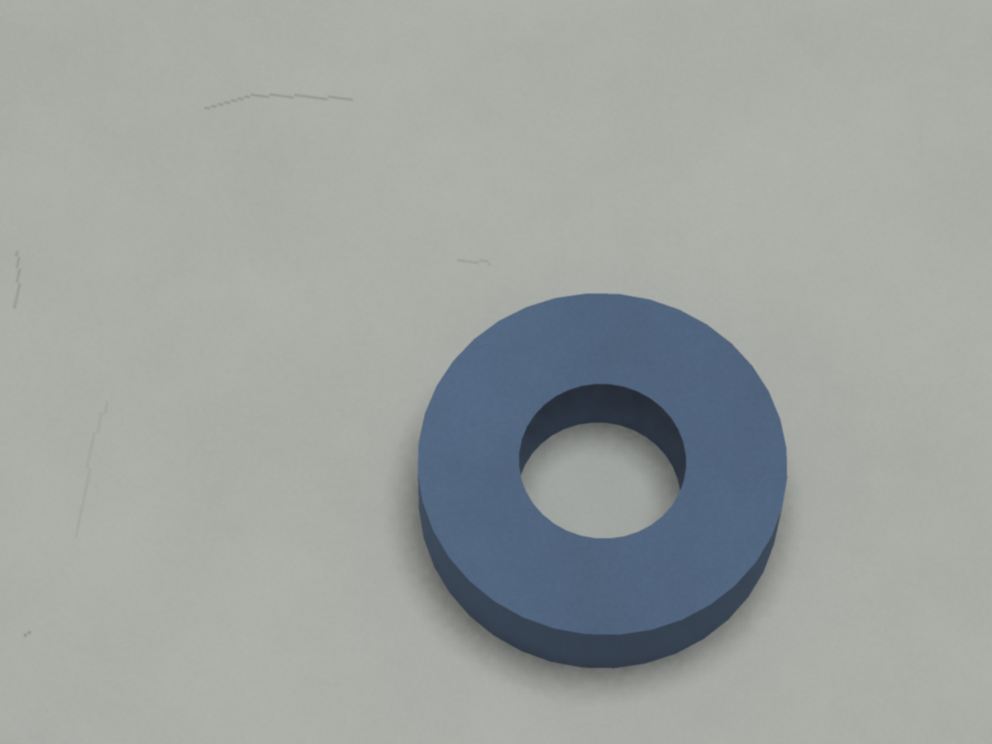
[request] From this vantage point, how far off is point (527, 577)?
[reply] 0.662 m.
[request] From this vantage point, how far off is point (660, 345)?
[reply] 0.682 m.
[request] From this vantage point, how far off is point (635, 656)?
[reply] 0.671 m.
[request] From this vantage point, how far off is point (840, 299)?
[reply] 0.707 m.
[request] From this vantage point, how far off is point (179, 167)?
[reply] 0.718 m.
[request] From this vantage point, how far off is point (865, 523)?
[reply] 0.687 m.
